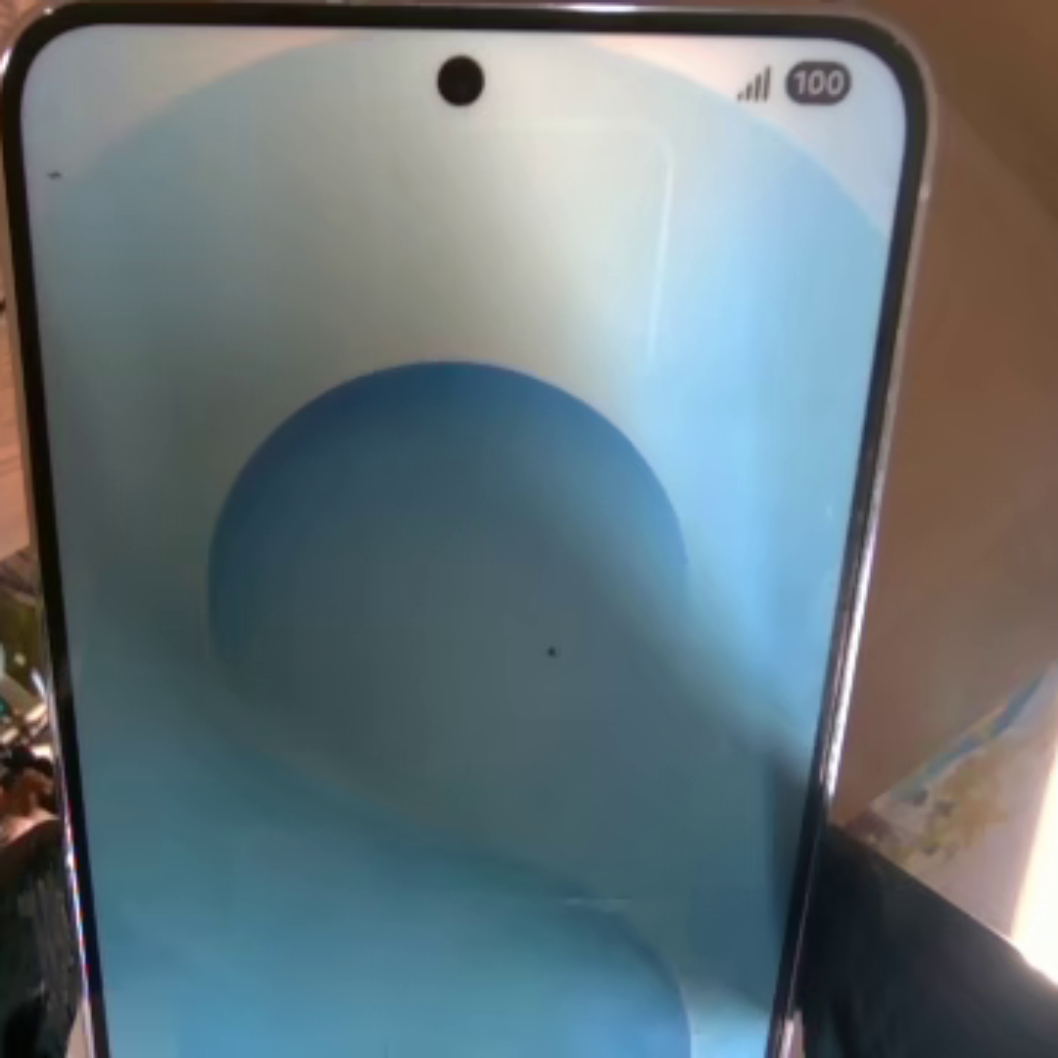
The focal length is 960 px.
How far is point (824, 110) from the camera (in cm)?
7.1
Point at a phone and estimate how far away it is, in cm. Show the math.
Pixel: (459, 260)
Opposite edges: (36, 530), (871, 530)
Size in the image = 871 - 36 = 835 px
Real size ≈ 7.1 cm
Depth = focal length × real size / size in the image = 960 × 7.1 / 835 = 8.2 cm
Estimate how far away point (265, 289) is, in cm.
7.5
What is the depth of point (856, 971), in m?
0.080
